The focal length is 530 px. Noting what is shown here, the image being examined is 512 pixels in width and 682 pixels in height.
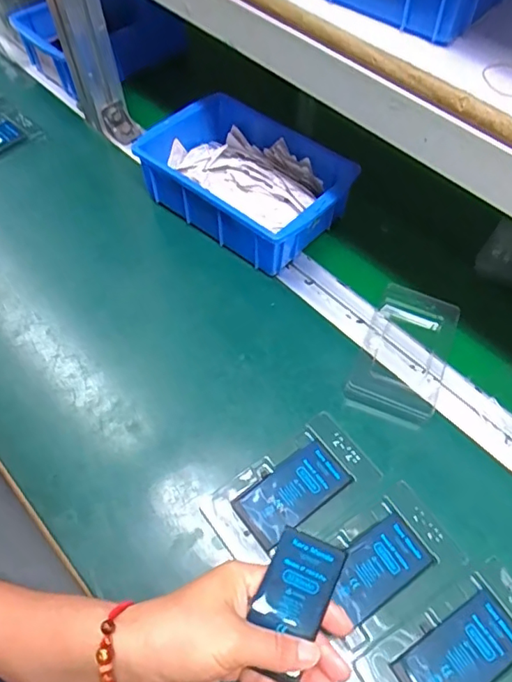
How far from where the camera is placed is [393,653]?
1.168 feet

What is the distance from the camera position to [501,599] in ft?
1.21

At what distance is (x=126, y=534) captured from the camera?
406 millimetres

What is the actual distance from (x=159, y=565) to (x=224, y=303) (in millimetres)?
236

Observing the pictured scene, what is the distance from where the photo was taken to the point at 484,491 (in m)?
0.41

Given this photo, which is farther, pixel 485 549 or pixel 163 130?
pixel 163 130

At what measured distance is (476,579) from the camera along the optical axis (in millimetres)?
377

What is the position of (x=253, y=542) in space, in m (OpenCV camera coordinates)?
(-0.002, 0.150, 0.398)

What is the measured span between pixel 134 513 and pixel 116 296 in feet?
0.69

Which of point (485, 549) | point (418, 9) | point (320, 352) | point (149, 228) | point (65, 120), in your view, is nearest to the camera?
point (418, 9)

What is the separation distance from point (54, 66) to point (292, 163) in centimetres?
36.1

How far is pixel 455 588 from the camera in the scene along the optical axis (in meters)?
0.37

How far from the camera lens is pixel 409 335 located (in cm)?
49.1

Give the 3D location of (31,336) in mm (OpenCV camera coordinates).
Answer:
(-213, -4, 506)

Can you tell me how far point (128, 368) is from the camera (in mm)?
482

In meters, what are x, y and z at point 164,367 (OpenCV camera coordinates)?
(-0.083, 0.024, 0.482)

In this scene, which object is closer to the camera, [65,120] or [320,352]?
[320,352]

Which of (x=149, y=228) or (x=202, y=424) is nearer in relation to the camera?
(x=202, y=424)

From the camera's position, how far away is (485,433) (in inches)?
17.35

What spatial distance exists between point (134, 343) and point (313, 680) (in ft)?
1.00

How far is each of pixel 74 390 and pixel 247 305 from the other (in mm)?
175

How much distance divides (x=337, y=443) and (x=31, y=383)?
275mm

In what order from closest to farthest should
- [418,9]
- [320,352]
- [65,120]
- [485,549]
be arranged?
[418,9] < [485,549] < [320,352] < [65,120]
